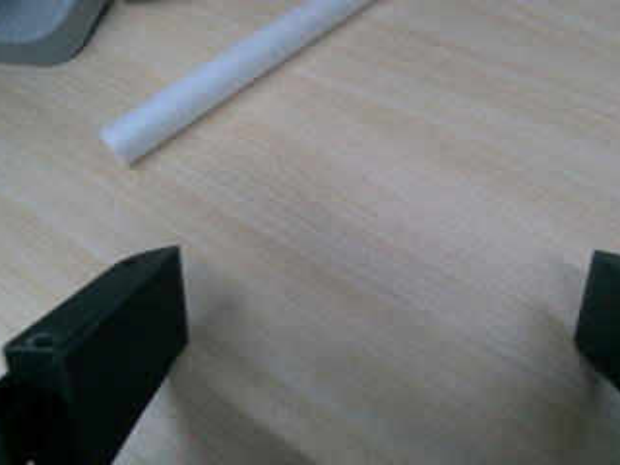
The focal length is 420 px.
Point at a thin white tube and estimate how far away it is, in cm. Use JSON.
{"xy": [183, 101], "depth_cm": 12.1}
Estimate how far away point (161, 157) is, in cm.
12.3
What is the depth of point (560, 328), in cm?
9.9
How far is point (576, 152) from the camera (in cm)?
12.3
